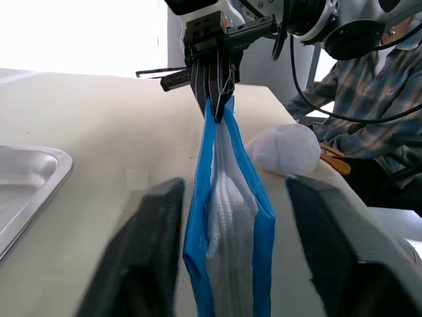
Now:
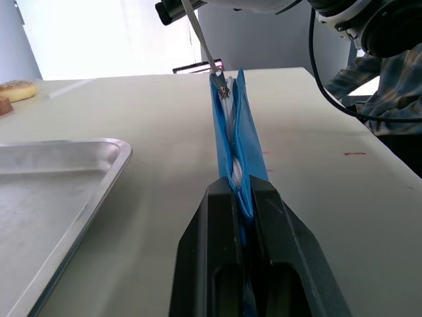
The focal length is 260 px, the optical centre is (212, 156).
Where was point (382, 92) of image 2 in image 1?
[336, 116]
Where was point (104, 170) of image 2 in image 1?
[36, 186]
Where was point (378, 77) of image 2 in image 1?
[333, 102]
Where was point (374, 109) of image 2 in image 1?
[327, 132]
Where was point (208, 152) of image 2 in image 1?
[163, 171]
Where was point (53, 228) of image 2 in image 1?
out of view
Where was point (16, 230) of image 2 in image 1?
out of view
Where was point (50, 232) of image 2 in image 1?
out of view
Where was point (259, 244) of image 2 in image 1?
on the gripper
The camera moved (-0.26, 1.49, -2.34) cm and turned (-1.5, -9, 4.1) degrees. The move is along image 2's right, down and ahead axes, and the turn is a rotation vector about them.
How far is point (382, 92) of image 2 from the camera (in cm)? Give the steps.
In image 1: (336, 116)
Lens distortion: small
Corrected for the turn = (336, 116) rotated by (1.5, 9, -4.1) degrees = (388, 94)
Parallax in x = 388 − 382 = 6 px, too small to triangulate
Depth by eye ≈ 91.1 cm
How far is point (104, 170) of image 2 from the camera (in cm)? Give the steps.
In image 1: (36, 186)
Lens distortion: small
Corrected for the turn = (36, 186) rotated by (1.5, 9, -4.1) degrees = (93, 187)
Parallax in y = 187 − 170 = 17 px
Pixels from centre = 187 − 156 = 31 px
Depth = (focal length × move down − pixels from centre × move ahead) ÷ parallax = (260 × 1.49 − 31 × (-2.34)) ÷ 17 = (387.4 − (-72.54)) ÷ 17 = 459.94 ÷ 17 = 27.1 cm
